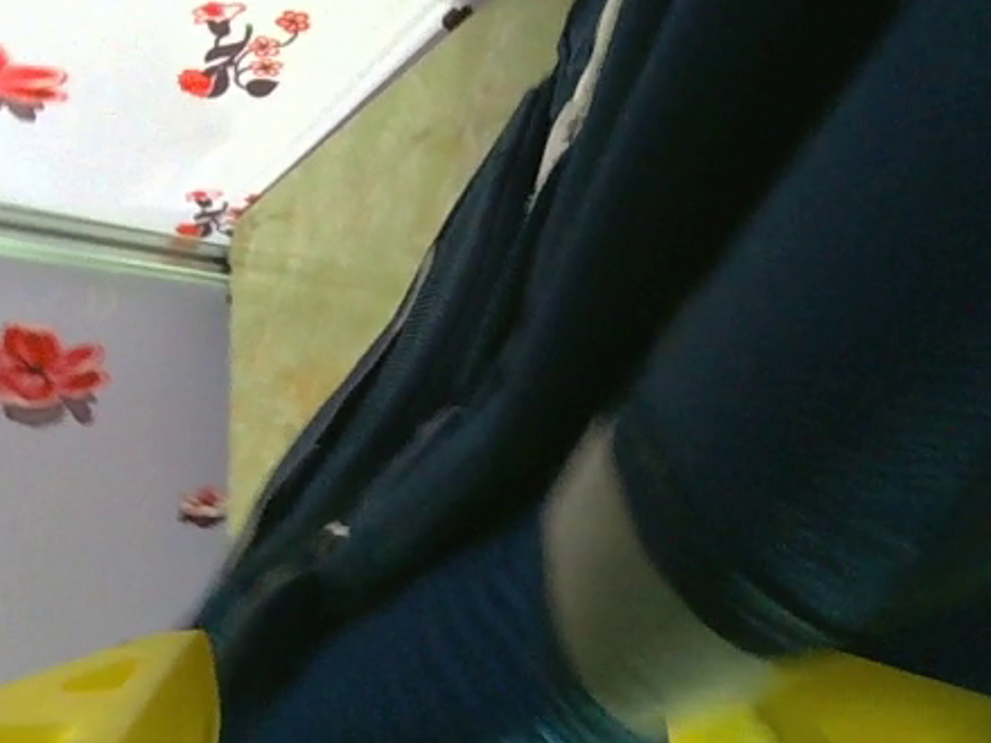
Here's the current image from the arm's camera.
Operator: Horizontal and vertical move so the jaws point at the student bag at (870,231)? (Unit: cm)
Robot: Right by 3 cm, up by 5 cm.
